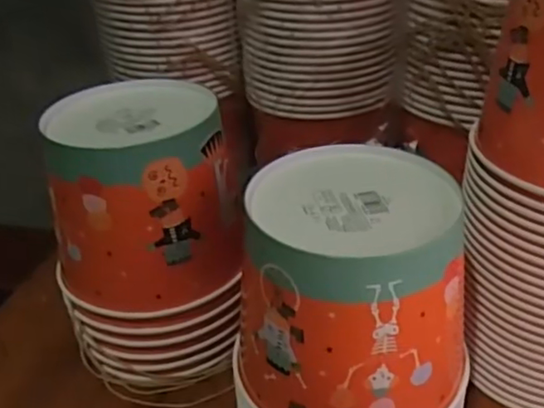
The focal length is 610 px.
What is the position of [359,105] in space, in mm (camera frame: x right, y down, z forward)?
(87, -97, 598)

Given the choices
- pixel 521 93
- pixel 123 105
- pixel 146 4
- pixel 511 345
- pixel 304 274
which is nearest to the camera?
pixel 304 274

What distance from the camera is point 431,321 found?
1.135 ft

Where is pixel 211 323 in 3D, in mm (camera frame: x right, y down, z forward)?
(-48, 94, 484)

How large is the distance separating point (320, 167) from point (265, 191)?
0.04m

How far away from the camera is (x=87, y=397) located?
19.33 inches

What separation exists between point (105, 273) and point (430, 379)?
0.24m

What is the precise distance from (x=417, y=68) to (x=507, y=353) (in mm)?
279

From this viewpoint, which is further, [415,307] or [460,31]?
[460,31]

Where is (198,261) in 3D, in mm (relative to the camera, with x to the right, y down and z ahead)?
(-55, 44, 463)

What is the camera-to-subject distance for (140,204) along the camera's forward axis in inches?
16.86

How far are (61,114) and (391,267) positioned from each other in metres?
0.29

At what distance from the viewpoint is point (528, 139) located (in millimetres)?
366

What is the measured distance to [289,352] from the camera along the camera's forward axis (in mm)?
355

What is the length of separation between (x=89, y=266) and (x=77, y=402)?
115 millimetres

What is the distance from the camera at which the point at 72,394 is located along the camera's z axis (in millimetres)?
495

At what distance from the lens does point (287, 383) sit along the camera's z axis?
1.202 ft

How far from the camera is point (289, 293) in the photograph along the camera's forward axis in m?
0.34

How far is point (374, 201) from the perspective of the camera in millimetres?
377

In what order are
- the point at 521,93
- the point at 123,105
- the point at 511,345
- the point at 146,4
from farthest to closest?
the point at 146,4, the point at 123,105, the point at 511,345, the point at 521,93

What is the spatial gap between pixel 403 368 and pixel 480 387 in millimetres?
155

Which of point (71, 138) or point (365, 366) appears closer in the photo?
point (365, 366)
